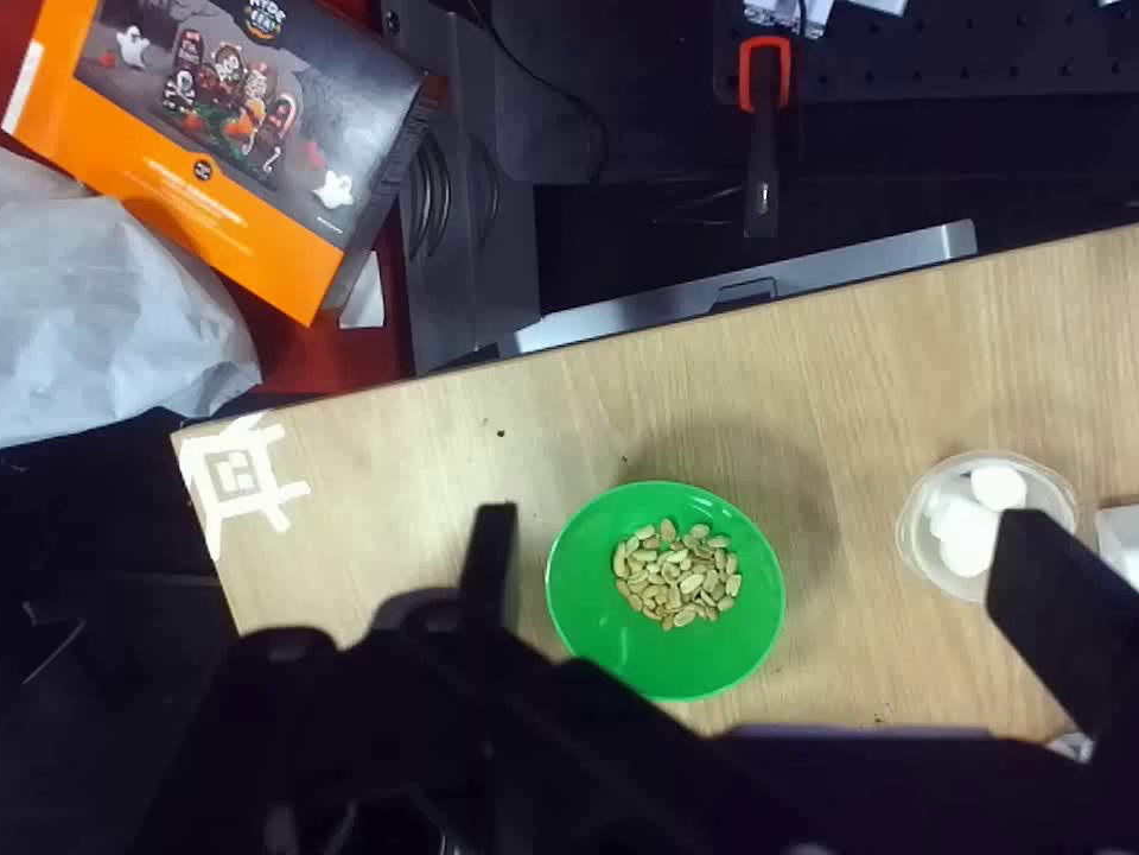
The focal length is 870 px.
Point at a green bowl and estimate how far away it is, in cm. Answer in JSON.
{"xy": [686, 663], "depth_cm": 61.1}
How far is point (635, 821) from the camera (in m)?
0.08
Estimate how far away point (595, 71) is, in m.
0.53
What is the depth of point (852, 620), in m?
0.62
